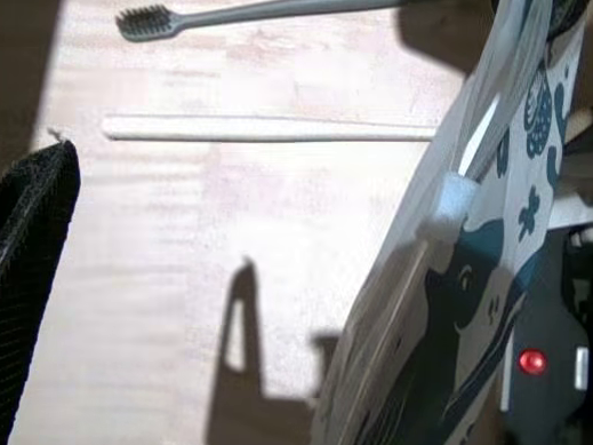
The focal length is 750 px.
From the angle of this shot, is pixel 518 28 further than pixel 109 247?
No

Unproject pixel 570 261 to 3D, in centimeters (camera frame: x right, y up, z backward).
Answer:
(29.8, -4.2, -81.4)

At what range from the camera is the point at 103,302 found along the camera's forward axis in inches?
12.16

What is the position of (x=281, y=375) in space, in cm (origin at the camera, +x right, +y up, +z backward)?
(-0.6, -6.0, -29.7)

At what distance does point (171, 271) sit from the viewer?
308 millimetres

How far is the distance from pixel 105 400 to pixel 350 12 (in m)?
0.191

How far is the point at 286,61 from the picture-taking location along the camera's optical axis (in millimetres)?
318

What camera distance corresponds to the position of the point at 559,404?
30.47 inches

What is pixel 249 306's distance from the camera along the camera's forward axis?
302 millimetres

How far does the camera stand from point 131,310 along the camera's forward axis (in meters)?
0.307

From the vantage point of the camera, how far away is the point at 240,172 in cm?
31.2

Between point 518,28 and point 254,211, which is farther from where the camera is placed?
point 254,211

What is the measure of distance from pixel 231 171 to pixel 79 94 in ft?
0.253

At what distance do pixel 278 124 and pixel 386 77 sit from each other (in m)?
0.050

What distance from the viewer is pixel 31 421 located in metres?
0.303

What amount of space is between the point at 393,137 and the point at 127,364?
14.2 cm

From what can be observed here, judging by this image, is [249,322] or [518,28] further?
[249,322]

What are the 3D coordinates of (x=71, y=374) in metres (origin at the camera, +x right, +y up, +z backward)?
(-0.092, -0.062, -0.305)

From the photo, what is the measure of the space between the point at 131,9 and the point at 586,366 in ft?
2.111

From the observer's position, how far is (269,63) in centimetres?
31.9

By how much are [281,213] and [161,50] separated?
91mm
